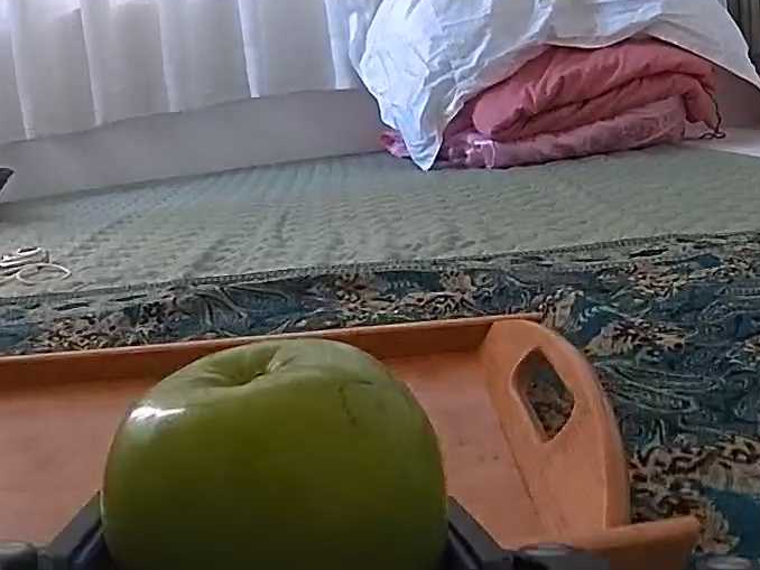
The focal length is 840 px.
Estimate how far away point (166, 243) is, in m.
1.041
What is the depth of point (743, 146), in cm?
129.6
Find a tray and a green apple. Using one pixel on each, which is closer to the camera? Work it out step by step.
Tray: pixel (19, 445), depth ≈ 41.8 cm
Green apple: pixel (277, 501), depth ≈ 10.5 cm
Compare the depths: 10.5 < 41.8
Closer: green apple
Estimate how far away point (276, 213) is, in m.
1.194
